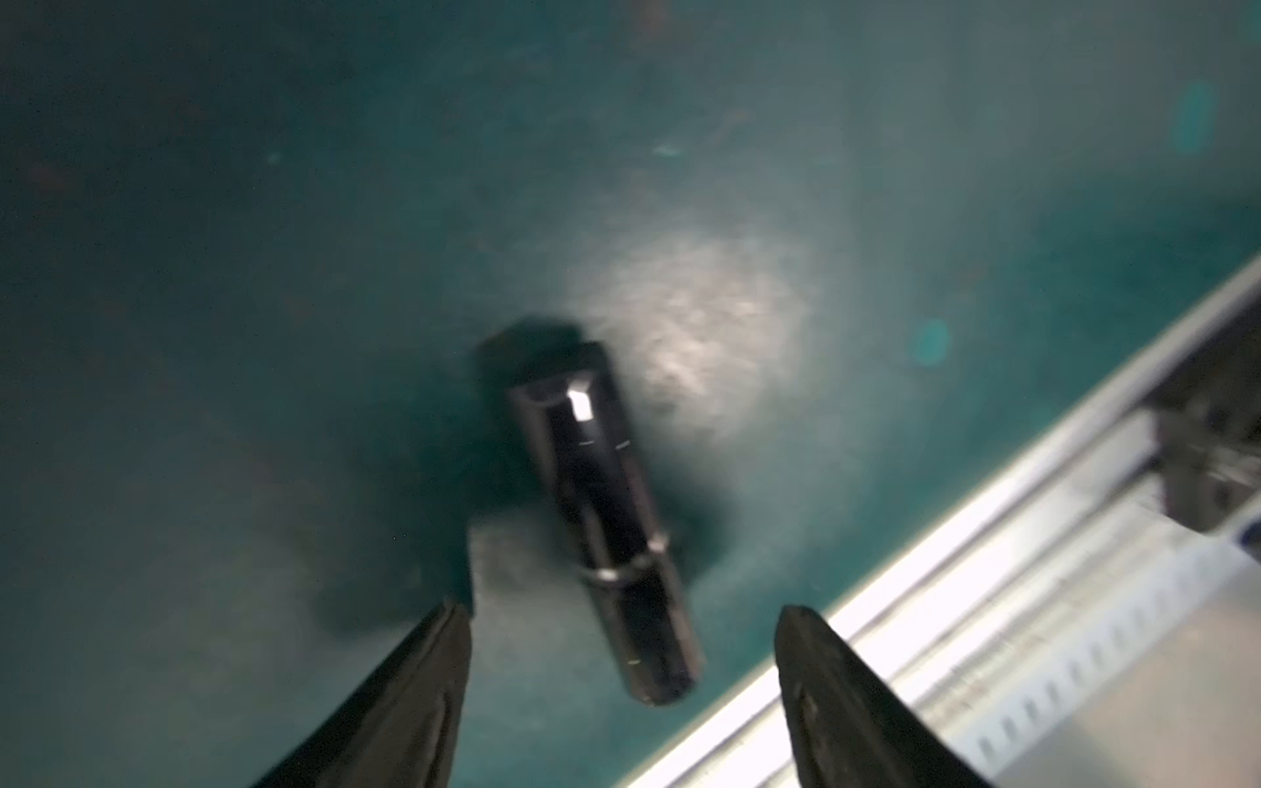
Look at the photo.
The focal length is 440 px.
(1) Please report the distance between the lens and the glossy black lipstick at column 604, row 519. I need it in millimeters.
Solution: The glossy black lipstick at column 604, row 519 sits about 86mm away.
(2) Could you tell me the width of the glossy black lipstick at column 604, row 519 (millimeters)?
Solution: I'd say 18mm.
